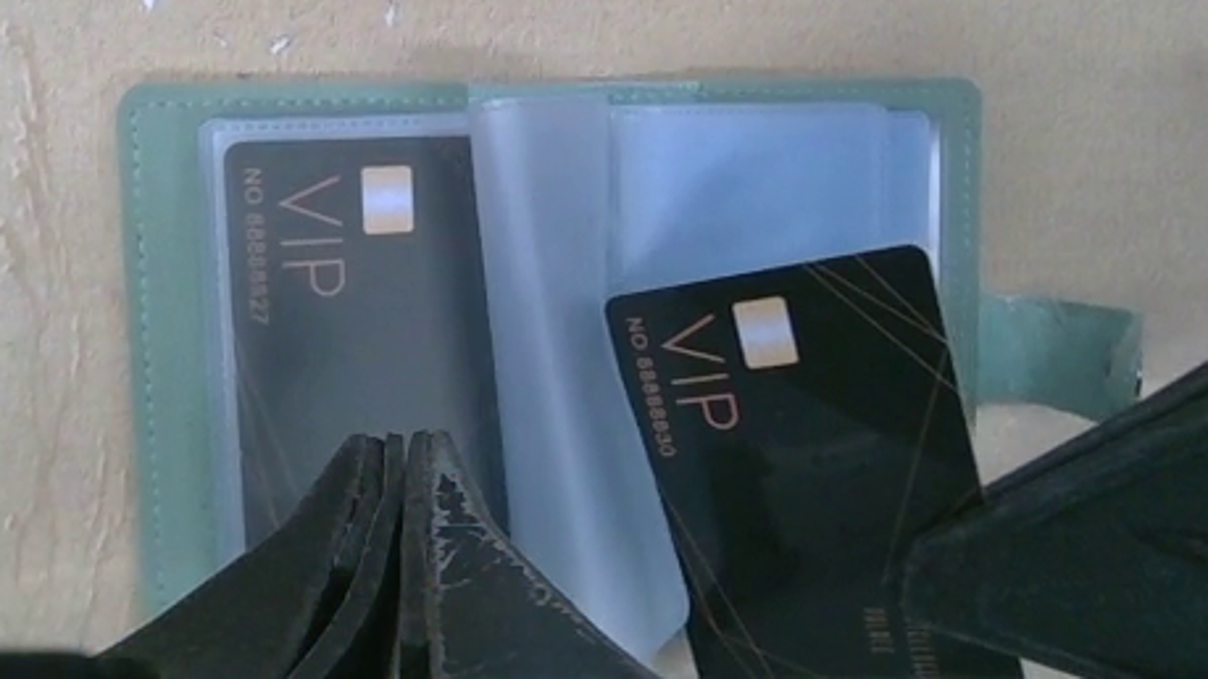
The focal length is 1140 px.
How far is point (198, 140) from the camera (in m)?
0.189
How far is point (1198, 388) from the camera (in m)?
0.152
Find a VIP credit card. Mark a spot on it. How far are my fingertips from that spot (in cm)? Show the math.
Where the fingertips would meet: pixel (404, 460), depth ≈ 14.8 cm
VIP credit card: pixel (785, 364), depth ≈ 17.7 cm
Forward = object depth - fingertip depth = 17.7 - 14.8 = 2.9 cm
Right of the fingertips ≈ 5.8 cm
Down from the fingertips ≈ -1.0 cm
Straight-line distance = sqrt(forward^2 + right^2 + down^2) = sqrt(2.9^2 + 5.8^2 + (-1.0)^2) = 6.6 cm
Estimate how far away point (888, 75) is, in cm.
21.7
